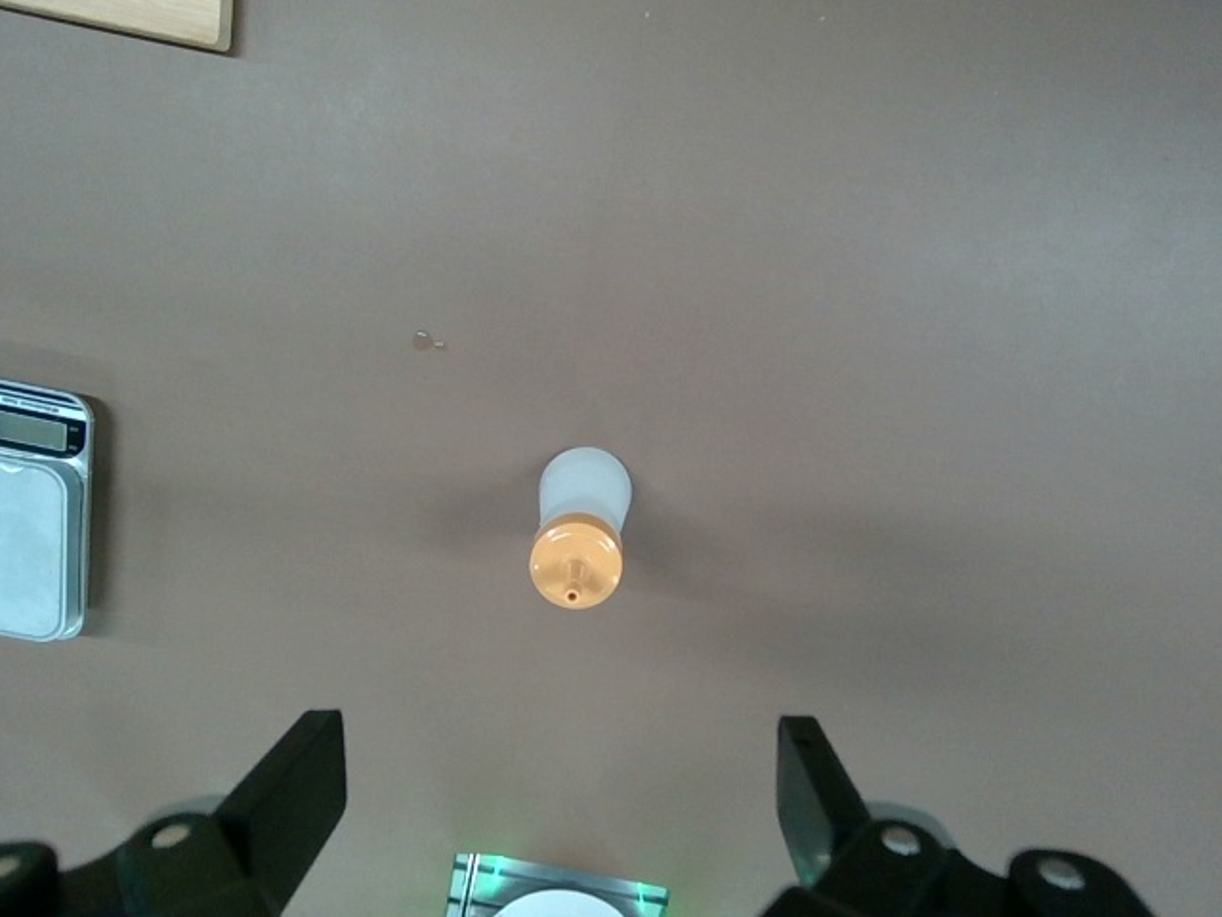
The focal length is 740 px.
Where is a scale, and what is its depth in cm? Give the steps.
Location: (44, 421)
Opposite edges: (46, 390), (46, 640)
Size in the image = 640 - 390 = 250 px
Real size ≈ 19.8 cm
Depth = focal length × real size / size in the image = 740 × 19.8 / 250 = 58.6 cm
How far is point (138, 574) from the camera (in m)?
0.601
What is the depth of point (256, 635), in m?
0.612
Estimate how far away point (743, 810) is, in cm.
64.6
